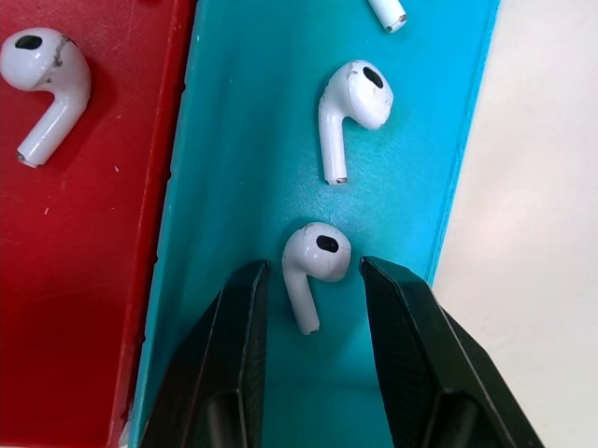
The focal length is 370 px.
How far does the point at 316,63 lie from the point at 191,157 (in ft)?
0.139

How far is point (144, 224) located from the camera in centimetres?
7.9

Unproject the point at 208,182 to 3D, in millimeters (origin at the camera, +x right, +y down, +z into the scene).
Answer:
(-21, -10, 91)

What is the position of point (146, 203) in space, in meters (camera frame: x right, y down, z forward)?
(-0.032, -0.004, 0.079)

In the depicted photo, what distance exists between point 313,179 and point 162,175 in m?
0.042

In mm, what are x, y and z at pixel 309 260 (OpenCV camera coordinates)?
(4, 10, 96)

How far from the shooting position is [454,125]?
0.360 feet

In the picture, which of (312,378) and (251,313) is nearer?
(251,313)

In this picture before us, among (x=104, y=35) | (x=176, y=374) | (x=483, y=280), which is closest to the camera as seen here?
(x=176, y=374)

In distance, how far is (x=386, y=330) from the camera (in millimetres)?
77

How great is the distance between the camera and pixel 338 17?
0.327ft

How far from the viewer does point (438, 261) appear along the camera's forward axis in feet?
0.376

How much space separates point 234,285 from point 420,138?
0.069 meters

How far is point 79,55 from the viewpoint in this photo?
0.081 metres

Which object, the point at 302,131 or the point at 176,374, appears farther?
the point at 302,131

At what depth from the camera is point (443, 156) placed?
0.110 m

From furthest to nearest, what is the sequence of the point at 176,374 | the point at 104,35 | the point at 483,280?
the point at 483,280 > the point at 104,35 > the point at 176,374

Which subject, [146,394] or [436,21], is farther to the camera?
[436,21]

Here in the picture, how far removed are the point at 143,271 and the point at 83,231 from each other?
0.084 feet

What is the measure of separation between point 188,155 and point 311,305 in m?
0.049

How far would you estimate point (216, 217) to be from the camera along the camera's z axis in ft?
0.310

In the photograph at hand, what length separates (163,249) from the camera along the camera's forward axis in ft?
0.254

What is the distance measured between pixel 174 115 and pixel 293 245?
0.043 m
